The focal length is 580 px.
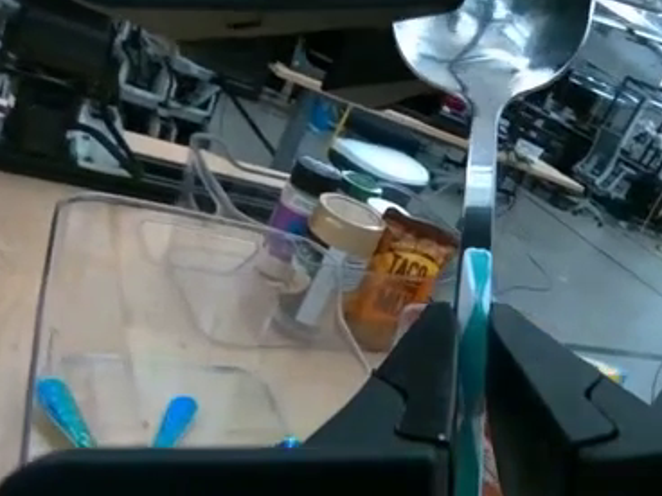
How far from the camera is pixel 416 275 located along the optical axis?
1.647 ft

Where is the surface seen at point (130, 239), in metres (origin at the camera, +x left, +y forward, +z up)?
(0.172, 0.531, 0.008)

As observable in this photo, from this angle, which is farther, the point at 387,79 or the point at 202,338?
the point at 202,338

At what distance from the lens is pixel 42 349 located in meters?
0.380

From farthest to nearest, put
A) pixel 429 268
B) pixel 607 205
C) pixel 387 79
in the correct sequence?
pixel 607 205 → pixel 429 268 → pixel 387 79

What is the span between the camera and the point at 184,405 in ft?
1.228

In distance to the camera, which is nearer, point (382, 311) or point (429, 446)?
point (429, 446)

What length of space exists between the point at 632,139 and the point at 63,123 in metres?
5.744

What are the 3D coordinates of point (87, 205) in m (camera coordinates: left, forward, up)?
(0.218, 0.556, 0.039)

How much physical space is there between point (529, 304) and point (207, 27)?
3343 millimetres

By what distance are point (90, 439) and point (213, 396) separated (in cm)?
8.2

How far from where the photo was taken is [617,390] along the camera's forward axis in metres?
0.066

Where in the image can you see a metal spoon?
(506, 9)

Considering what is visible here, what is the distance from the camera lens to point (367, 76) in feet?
0.517

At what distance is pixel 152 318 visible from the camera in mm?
446

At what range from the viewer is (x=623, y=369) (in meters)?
2.981

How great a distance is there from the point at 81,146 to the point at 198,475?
62.0 centimetres

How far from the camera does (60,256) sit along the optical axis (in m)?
0.472
